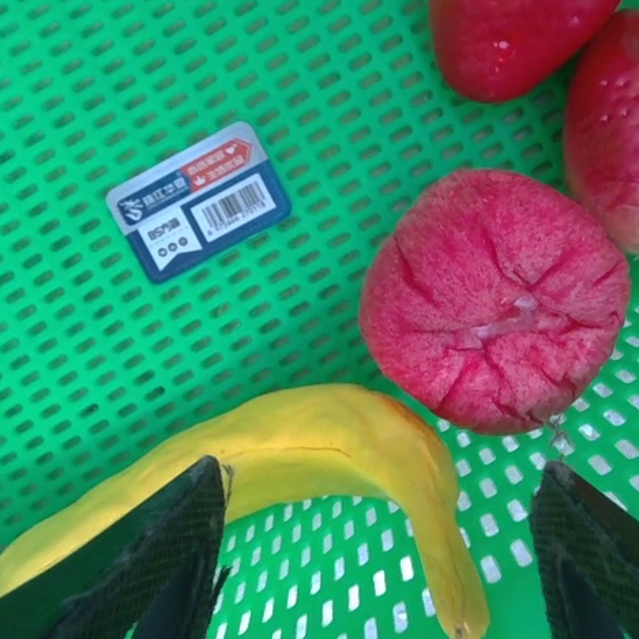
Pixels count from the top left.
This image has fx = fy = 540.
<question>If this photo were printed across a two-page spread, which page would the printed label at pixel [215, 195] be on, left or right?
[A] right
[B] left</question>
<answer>B</answer>
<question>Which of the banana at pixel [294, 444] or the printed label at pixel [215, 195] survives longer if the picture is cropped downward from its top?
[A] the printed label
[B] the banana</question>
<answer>B</answer>
